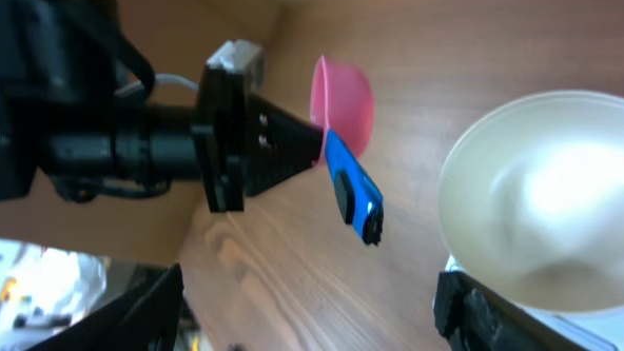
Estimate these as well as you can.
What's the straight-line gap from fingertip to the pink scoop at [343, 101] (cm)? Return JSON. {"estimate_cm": 13.3}
